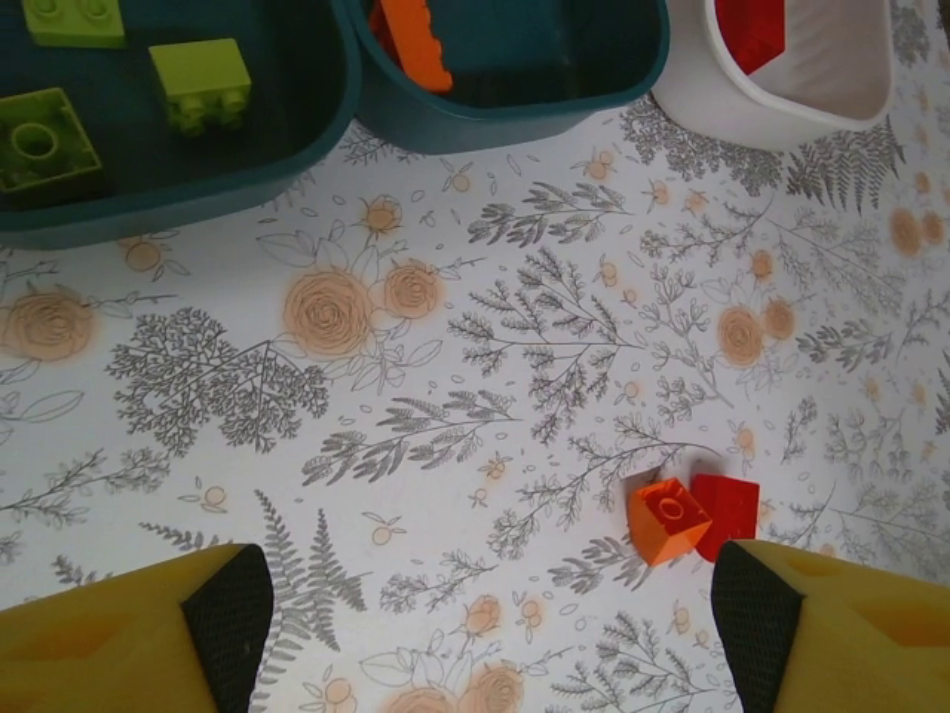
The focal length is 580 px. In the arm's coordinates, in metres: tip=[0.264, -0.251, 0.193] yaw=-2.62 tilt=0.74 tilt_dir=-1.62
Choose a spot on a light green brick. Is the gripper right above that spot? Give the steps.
Light green brick: pixel (202, 75)
Where the gripper would land: (310, 495)
Error right in the picture ≈ -0.051 m
Error up in the picture ≈ 0.162 m
Picture right, in the arm's axes = (cos(yaw), sin(yaw)) = (cos(-2.62), sin(-2.62)) = (-0.867, -0.498)
Picture up, in the arm's axes = (-sin(yaw), cos(yaw)) = (0.498, -0.867)
Move = error right × picture right + error up × picture up = -0.051 × (-0.867, -0.498) + 0.162 × (0.498, -0.867) = (0.125, -0.115) m
Goal = tip + move = (0.264, -0.251) + (0.125, -0.115) = (0.389, -0.366) m
Distance to move = √(0.125² + (-0.115)²) = 0.170 m
Lined up (within 0.02 m)? 0.170 ≥ 0.02, so no
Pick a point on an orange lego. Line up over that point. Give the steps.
Orange lego: pixel (668, 520)
Where the gripper would land: (310, 495)
Error right in the picture ≈ 0.179 m
Error up in the picture ≈ -0.020 m
Picture right, in the arm's axes = (cos(yaw), sin(yaw)) = (cos(-2.62), sin(-2.62)) = (-0.867, -0.498)
Picture up, in the arm's axes = (-sin(yaw), cos(yaw)) = (0.498, -0.867)
Move = error right × picture right + error up × picture up = 0.179 × (-0.867, -0.498) + (-0.020) × (0.498, -0.867) = (-0.165, -0.072) m
Goal = tip + move = (0.264, -0.251) + (-0.165, -0.072) = (0.099, -0.323) m
Distance to move = √((-0.165)² + (-0.072)²) = 0.180 m
Already lined up (within 0.02 m)? 0.180 ≥ 0.02, so no
